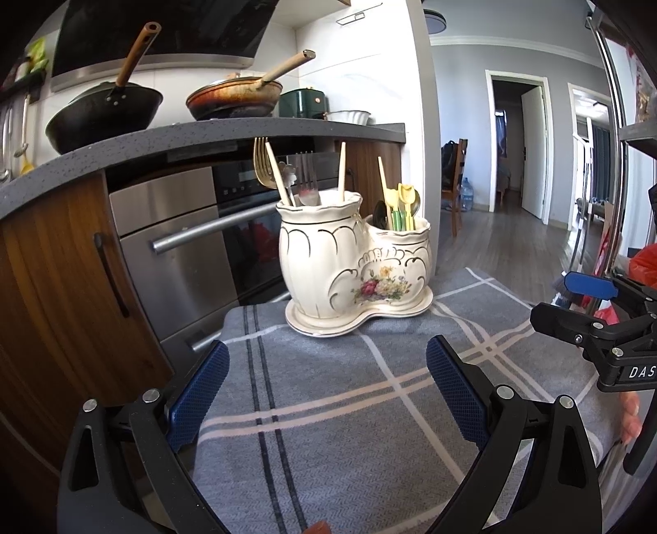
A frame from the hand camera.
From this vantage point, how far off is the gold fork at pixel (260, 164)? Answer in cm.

I'd estimate 24.2 centimeters.

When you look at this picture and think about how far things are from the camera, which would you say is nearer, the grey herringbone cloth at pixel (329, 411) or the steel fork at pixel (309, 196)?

I'd say the grey herringbone cloth.

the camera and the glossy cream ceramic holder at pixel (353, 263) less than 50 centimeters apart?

Yes.

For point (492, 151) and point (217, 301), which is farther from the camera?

Point (492, 151).

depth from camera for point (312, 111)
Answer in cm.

98.5 centimeters, roughly.

